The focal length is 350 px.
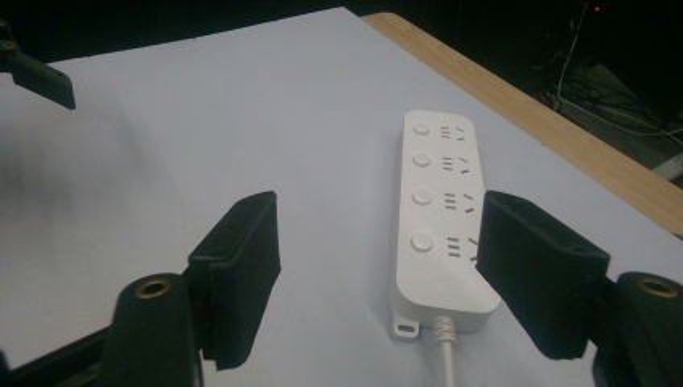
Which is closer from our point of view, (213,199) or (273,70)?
(213,199)

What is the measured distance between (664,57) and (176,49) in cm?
191.5

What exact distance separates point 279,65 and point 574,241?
43.8 centimetres

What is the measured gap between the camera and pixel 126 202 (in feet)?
0.952

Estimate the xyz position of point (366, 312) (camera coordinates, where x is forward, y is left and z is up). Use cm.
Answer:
(24.0, -1.7, -8.1)

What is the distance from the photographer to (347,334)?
0.229 meters

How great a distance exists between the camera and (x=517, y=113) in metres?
0.434

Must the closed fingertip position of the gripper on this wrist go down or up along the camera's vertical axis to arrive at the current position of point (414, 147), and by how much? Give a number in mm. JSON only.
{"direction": "up", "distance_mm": 47}

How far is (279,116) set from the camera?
379 mm

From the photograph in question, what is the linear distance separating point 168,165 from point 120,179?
4.1cm

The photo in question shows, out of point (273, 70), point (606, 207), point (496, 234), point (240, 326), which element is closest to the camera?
point (240, 326)

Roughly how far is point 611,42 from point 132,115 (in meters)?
2.131

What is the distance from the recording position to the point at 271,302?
0.240 m

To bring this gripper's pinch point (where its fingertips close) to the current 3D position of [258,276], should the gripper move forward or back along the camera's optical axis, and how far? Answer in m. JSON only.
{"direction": "back", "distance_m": 0.032}

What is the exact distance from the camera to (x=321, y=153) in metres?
0.343

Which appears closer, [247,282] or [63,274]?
[247,282]

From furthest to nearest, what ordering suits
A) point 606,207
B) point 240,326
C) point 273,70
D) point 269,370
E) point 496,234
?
point 273,70 > point 606,207 > point 269,370 > point 496,234 > point 240,326

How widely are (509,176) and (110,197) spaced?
359 mm

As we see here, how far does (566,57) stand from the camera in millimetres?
1725

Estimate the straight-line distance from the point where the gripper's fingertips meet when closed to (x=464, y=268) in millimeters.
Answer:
144

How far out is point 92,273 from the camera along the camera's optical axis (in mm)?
247

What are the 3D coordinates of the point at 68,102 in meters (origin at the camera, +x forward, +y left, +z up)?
(0.249, 0.196, 0.065)

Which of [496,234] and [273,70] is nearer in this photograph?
[496,234]

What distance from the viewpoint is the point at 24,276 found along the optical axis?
9.53 inches

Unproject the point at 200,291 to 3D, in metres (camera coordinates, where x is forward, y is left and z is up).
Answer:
(0.067, 0.027, -0.019)

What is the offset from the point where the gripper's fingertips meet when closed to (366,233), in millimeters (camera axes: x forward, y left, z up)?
(171, -12, -26)

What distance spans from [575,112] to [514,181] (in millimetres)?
1697
